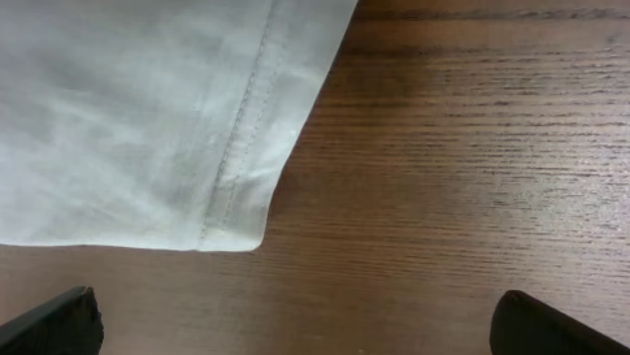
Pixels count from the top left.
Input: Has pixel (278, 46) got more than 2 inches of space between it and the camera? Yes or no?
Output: Yes.
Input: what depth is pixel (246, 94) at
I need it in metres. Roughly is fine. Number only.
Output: 0.12
